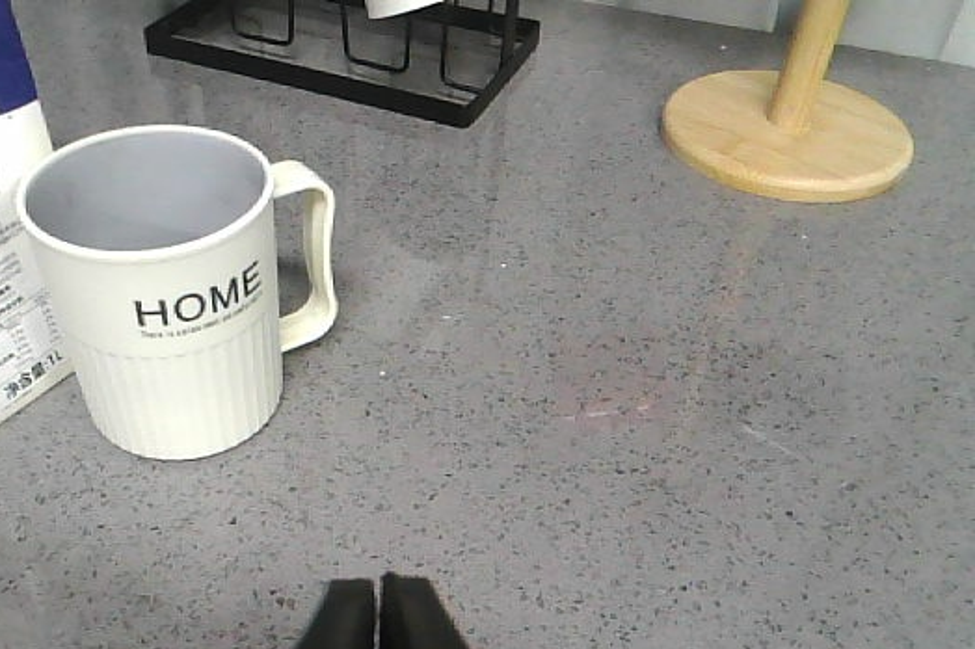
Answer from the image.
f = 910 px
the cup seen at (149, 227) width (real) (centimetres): 10.9
